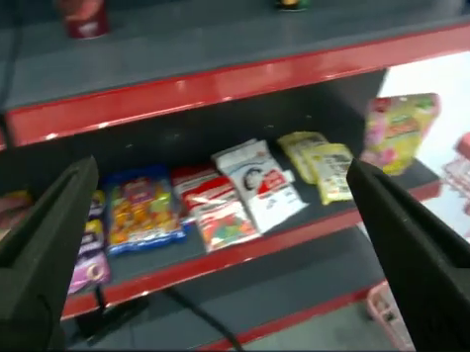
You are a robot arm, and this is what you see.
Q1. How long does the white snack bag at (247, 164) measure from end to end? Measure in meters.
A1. 0.199 meters.

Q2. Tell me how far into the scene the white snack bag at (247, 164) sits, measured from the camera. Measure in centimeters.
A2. 76.3 centimeters.

